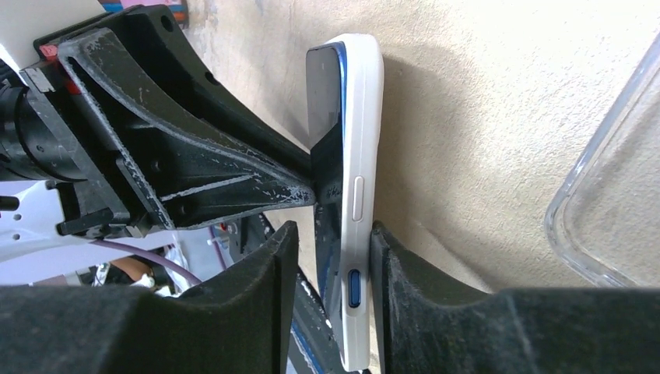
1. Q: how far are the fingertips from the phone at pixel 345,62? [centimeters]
Roughly 6.9 cm.
